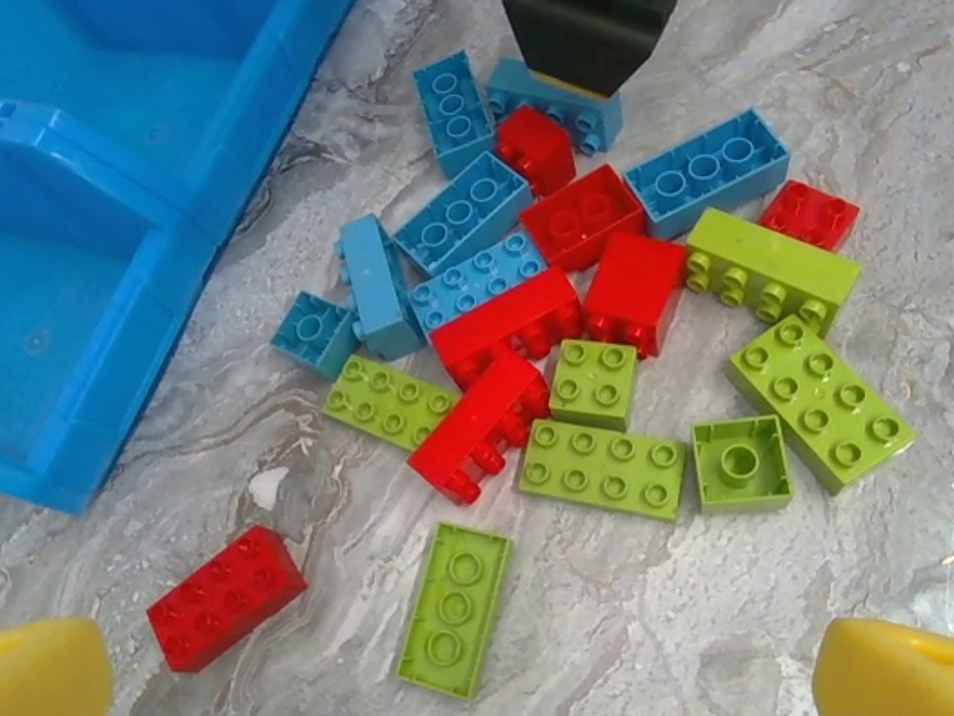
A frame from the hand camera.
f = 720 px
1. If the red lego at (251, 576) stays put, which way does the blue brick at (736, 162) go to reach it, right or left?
Left
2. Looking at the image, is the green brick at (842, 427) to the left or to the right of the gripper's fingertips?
Right
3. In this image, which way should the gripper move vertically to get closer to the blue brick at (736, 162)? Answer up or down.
Up
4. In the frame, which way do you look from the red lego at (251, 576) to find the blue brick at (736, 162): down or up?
Up
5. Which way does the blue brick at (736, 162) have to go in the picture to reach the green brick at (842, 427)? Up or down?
Down
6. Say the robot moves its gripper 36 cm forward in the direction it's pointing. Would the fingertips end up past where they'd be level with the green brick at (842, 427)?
Yep
